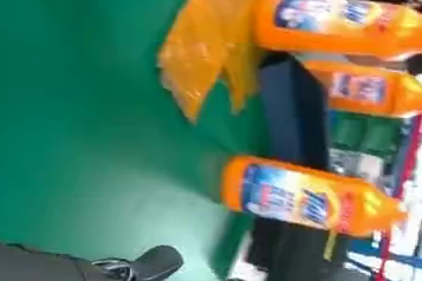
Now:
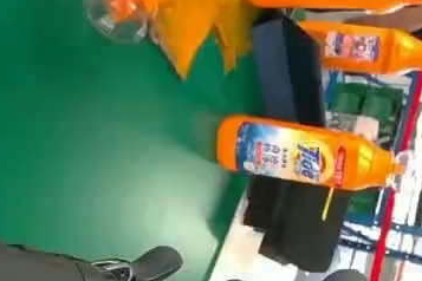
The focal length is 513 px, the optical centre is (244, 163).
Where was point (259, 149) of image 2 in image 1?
[264, 191]
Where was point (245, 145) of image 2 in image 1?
[250, 187]
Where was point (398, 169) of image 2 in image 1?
[404, 216]
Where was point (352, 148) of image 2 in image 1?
[359, 193]
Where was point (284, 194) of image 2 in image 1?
[287, 232]
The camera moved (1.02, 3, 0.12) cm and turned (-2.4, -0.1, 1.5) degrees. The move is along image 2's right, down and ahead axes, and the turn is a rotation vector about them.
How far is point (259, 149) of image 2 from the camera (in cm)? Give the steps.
Same point in image 1: (264, 191)
Lens distortion: small
Corrected for the turn = (264, 191) rotated by (2.4, 0.1, -1.5) degrees = (265, 169)
Shift in y = 169 − 149 = 20 px
Pixels from centre = 169 − 163 = 6 px
Depth = (focal length × move down − pixels from centre × move ahead) ÷ shift = (513 × 3 − 6 × 0.12) ÷ 20 = (1539 − 0.72) ÷ 20 = 1538.28 ÷ 20 = 76.9 cm
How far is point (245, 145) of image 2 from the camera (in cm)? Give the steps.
Same point in image 1: (250, 187)
Lens distortion: small
Corrected for the turn = (250, 187) rotated by (2.4, 0.1, -1.5) degrees = (251, 165)
Shift in y = 165 − 145 = 20 px
Pixels from centre = 165 − 163 = 2 px
Depth = (focal length × move down − pixels from centre × move ahead) ÷ shift = (513 × 3 − 2 × 0.12) ÷ 20 = (1539 − 0.24) ÷ 20 = 1538.76 ÷ 20 = 76.9 cm
